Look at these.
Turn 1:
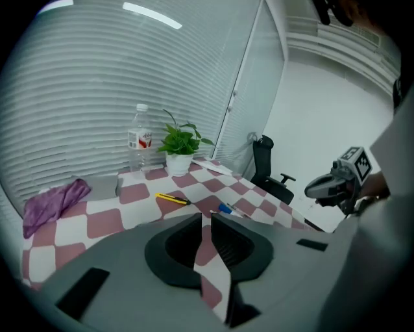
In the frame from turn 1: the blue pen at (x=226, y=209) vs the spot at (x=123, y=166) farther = The spot at (x=123, y=166).
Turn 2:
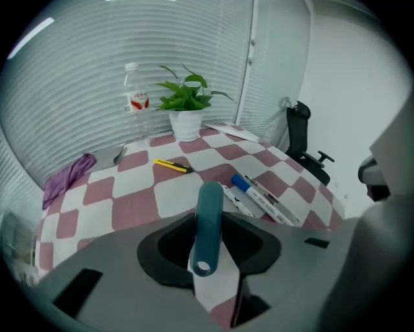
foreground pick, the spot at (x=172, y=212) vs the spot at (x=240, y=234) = The spot at (x=240, y=234).
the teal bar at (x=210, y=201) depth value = 11.0 centimeters.
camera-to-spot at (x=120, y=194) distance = 14.9 centimeters.
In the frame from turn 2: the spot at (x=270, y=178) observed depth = 20.9 centimeters.
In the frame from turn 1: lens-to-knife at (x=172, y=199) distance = 25.2 centimeters.
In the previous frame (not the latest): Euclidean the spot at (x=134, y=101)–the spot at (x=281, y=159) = 179.4 centimeters.
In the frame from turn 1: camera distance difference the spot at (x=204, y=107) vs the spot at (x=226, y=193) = 11.0 centimeters.
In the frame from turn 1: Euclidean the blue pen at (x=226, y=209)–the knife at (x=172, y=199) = 15.1 centimeters.
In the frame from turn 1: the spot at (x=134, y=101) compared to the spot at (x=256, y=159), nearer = The spot at (x=134, y=101).
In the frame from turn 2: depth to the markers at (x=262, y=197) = 15.3 centimeters.
